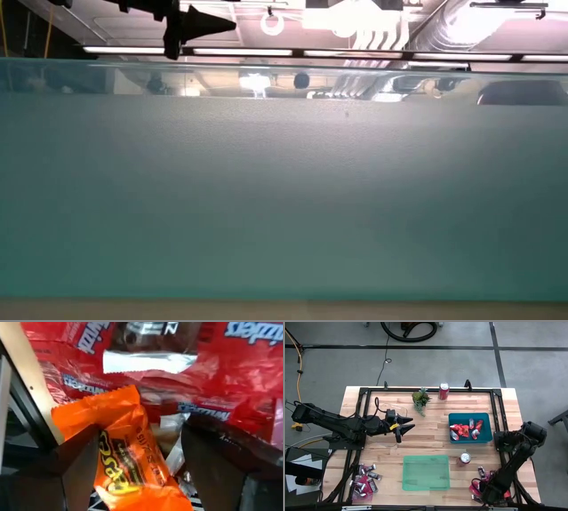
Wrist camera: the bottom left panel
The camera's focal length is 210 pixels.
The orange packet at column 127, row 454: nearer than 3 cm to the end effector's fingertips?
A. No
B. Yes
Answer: B
